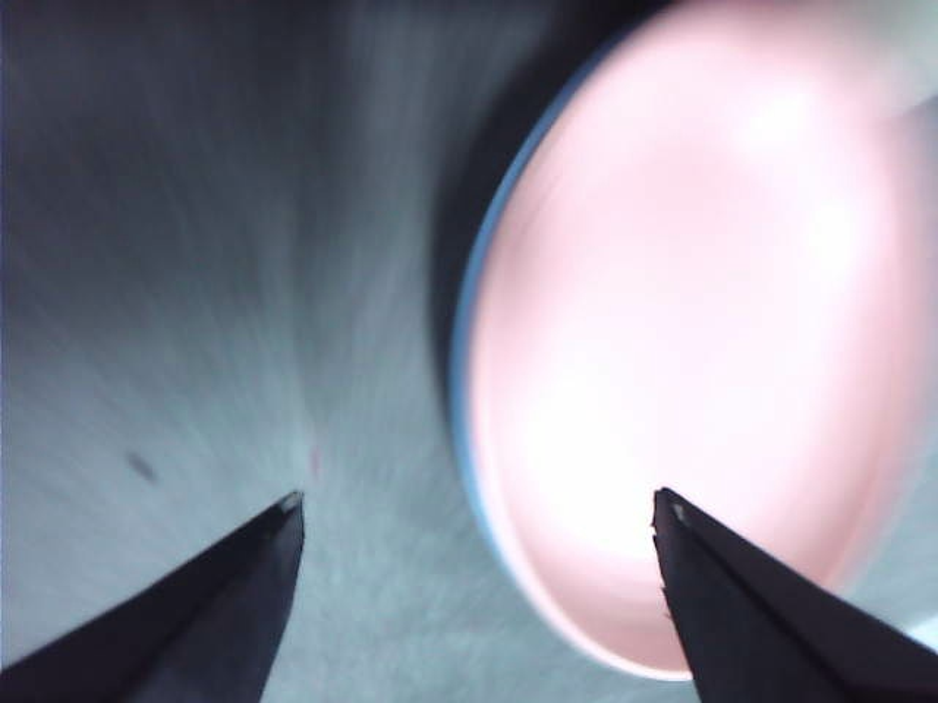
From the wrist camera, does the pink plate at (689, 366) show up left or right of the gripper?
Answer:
right
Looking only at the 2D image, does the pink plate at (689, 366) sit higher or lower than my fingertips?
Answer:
higher
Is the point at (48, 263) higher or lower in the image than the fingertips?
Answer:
higher
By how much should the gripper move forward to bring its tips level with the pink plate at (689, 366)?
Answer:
approximately 4.2 inches
